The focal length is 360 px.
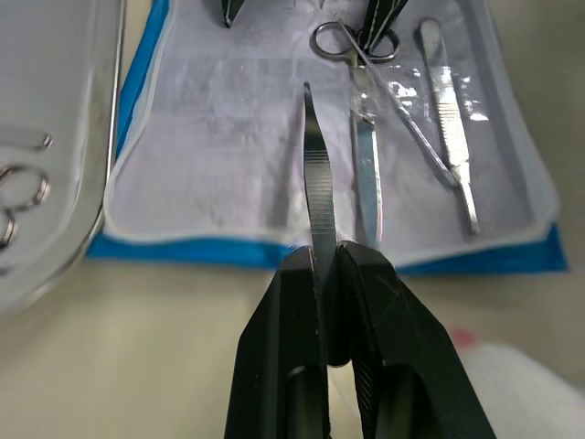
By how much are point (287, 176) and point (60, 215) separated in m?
0.098

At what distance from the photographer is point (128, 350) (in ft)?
0.404

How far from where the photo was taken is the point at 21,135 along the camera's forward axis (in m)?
0.174

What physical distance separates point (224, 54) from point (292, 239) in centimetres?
10.2

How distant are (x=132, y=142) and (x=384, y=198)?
108 mm

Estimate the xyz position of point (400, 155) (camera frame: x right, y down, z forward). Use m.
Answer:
(0.045, -0.026, 0.147)

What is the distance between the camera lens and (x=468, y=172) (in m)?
0.143

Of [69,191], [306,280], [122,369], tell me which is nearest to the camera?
[306,280]

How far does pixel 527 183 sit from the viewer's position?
0.139m

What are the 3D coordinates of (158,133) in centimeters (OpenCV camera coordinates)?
(-5.7, -3.6, 15.3)

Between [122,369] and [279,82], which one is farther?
[279,82]

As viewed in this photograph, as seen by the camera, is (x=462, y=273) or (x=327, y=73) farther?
(x=327, y=73)

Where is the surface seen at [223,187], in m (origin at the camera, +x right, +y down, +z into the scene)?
(-0.027, -0.012, 0.141)

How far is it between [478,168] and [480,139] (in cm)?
1.5

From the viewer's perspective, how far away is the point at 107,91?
6.79 inches

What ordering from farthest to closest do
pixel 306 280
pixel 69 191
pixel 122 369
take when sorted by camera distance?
1. pixel 69 191
2. pixel 122 369
3. pixel 306 280

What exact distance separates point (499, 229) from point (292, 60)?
117 mm

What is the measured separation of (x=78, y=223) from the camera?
0.141m

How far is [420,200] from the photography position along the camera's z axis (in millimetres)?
138

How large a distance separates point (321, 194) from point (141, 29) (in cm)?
15.2

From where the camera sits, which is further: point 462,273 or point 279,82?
point 279,82

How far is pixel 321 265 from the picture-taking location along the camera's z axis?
3.75 inches

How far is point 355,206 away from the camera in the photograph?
0.137m
